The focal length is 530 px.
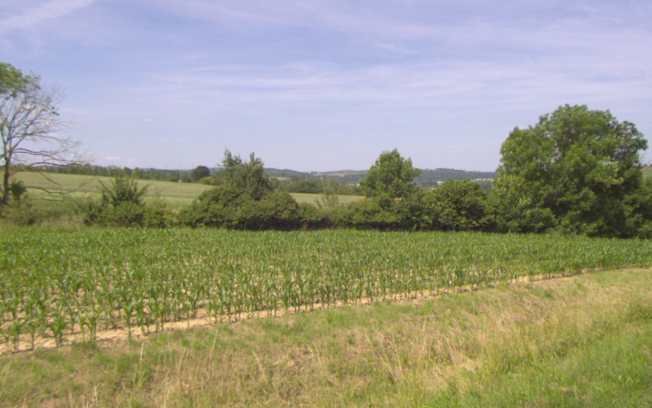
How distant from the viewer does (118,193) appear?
1269 inches

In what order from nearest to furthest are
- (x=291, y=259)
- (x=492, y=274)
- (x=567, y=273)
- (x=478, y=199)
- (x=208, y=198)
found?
(x=291, y=259) < (x=492, y=274) < (x=567, y=273) < (x=208, y=198) < (x=478, y=199)

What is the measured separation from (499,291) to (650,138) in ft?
139

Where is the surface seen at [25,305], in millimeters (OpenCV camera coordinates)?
(-5397, 1754, 9341)

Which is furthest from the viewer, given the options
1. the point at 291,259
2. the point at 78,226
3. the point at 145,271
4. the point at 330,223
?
the point at 330,223

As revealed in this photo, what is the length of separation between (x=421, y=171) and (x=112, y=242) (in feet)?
85.5

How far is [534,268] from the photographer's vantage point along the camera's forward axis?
2037 cm

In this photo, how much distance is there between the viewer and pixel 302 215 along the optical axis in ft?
119

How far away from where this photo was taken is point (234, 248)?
2111 centimetres

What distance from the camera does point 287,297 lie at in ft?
39.4

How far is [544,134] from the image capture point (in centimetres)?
4789

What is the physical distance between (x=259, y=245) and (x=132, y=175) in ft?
48.5

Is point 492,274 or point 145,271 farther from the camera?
point 492,274

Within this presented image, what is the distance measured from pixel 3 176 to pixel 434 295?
3578 cm

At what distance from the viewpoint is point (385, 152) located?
40.6m

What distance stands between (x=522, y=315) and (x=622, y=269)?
11.0 metres

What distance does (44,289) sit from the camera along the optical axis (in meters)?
11.2

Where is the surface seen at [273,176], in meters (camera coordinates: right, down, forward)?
(-3.86, -1.88, 38.61)

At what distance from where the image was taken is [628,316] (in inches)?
372

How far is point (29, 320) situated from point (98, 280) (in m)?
3.01

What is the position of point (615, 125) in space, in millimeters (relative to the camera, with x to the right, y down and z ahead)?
(25897, -6695, 48404)

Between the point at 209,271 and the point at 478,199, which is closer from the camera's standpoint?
the point at 209,271
